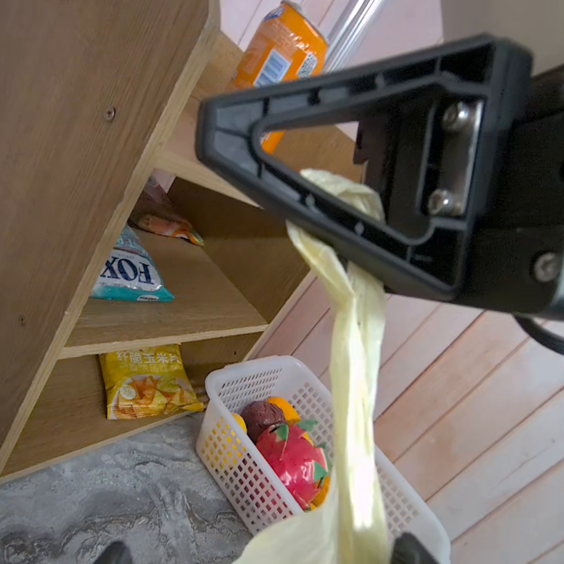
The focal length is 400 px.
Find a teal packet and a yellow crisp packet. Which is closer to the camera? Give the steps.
Teal packet: pixel (127, 281), depth: about 35.7 cm
Yellow crisp packet: pixel (143, 375), depth: about 52.2 cm
Compare the depths: 35.7 < 52.2
Closer: teal packet
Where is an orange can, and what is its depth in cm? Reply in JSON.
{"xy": [286, 53], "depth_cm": 33.2}
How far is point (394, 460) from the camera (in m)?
0.683
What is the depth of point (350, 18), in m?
0.649
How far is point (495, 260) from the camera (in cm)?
10.5
